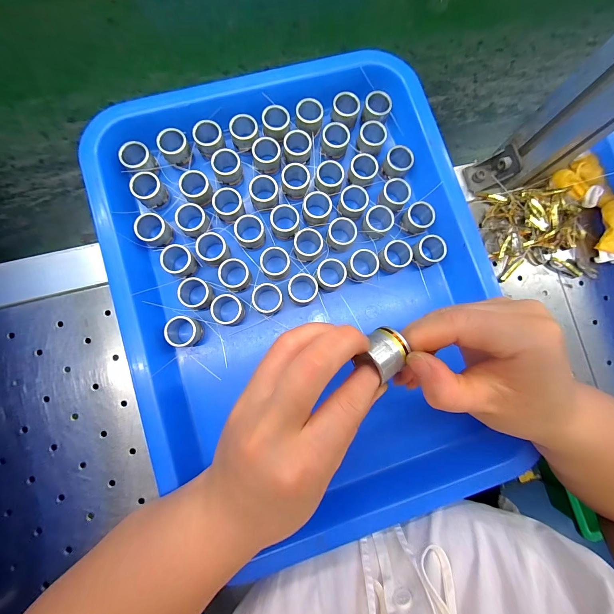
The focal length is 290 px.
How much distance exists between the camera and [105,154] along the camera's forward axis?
23.6cm

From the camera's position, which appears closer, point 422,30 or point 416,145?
point 416,145

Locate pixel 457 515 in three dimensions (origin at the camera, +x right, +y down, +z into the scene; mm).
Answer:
(113, 157, 219)

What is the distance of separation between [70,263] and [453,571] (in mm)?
375

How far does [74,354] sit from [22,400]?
0.052 metres

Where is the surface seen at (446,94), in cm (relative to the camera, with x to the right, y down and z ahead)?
(15.0, -22.8, 31.3)

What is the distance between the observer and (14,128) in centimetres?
27.6

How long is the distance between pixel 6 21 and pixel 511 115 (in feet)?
1.727

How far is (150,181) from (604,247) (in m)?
0.424

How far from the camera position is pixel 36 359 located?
0.796 feet

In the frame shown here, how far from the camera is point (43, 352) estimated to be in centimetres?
24.4

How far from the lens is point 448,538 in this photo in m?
0.204

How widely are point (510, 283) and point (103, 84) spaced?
44.6cm

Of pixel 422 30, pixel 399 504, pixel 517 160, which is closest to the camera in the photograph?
pixel 399 504

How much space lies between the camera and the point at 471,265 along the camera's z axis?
24.8 centimetres

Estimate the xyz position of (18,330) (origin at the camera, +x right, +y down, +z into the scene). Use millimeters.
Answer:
(-242, 20, 245)

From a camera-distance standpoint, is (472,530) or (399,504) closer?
(472,530)

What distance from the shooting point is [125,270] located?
228 millimetres

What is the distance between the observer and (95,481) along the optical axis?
0.236 metres

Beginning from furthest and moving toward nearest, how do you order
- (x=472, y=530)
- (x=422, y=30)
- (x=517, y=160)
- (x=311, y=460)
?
(x=422, y=30) → (x=517, y=160) → (x=472, y=530) → (x=311, y=460)

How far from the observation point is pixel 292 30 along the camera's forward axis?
12.28 inches

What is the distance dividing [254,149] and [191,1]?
0.704 feet

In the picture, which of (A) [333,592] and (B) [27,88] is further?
(B) [27,88]
